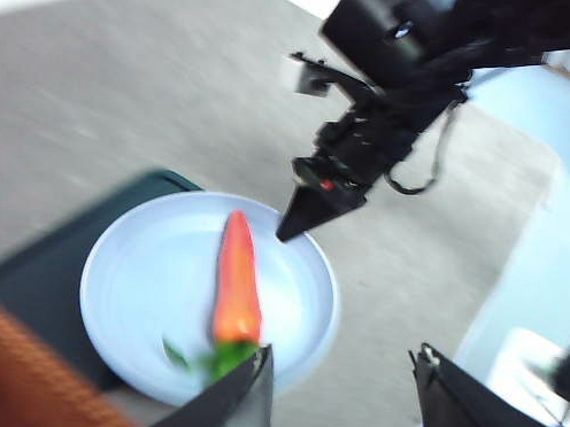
| tool-frame up/down offset to the basket near (15, 371) | 13.5 cm down |
| the carrot near (236, 282) sideways distance from gripper | 10.6 cm to the left |
| end effector to the dark tray near (39, 268) axial | 33.3 cm |
| end effector approach distance the plate near (143, 280) | 33.8 cm |
| forward gripper travel left to the basket near (15, 371) | 20.4 cm |
| the dark tray near (39, 268) offset left or right of the gripper | 28.2 cm to the left |
| the basket near (15, 371) left or right of hand | Left |
| camera-to-carrot near (236, 282) distance | 49.9 cm |
